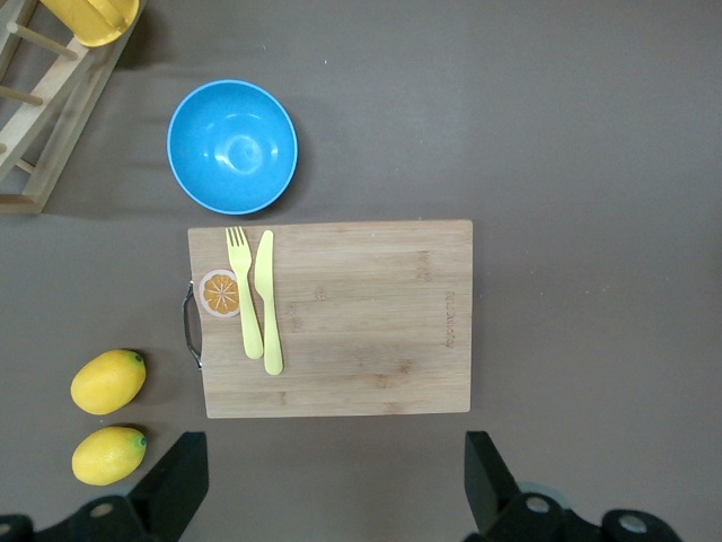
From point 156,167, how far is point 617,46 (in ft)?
1.770

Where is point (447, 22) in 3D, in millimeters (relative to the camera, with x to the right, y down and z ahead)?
(91, -279, 478)

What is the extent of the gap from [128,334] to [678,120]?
0.700m

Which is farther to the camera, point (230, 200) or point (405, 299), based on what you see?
point (405, 299)

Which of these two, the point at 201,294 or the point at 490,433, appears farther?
the point at 490,433

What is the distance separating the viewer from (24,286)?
53.1 centimetres

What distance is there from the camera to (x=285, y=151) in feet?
1.558

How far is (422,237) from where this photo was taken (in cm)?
50.5

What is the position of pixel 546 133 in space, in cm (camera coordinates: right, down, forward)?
(20.8, -16.2, 49.7)

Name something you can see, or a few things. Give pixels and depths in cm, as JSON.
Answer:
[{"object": "cutting board", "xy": [361, 328], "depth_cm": 52.4}]

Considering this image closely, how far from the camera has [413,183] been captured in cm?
50.8

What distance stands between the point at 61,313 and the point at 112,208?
14.9cm

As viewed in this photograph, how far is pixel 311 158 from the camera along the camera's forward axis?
1.651 ft

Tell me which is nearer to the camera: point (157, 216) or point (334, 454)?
point (157, 216)

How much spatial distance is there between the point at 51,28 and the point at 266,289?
37.3cm

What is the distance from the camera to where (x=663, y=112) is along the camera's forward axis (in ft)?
1.616

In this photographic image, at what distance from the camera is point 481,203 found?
0.511m

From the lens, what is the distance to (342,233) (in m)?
0.505
